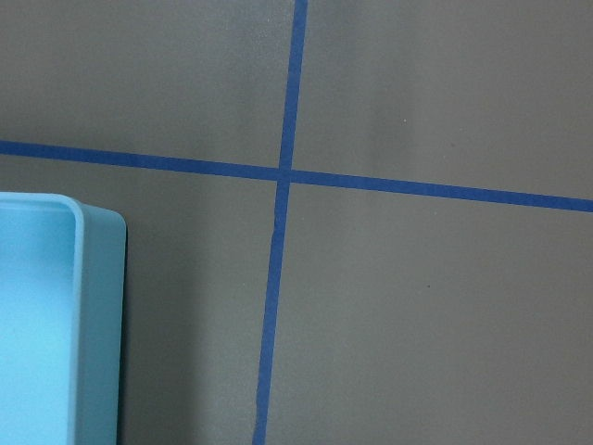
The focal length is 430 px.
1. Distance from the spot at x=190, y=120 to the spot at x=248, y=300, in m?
~0.150 m.
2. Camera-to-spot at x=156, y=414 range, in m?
~0.340 m.
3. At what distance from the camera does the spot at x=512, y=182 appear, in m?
~0.357 m.
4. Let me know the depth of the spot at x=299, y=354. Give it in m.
~0.347 m.
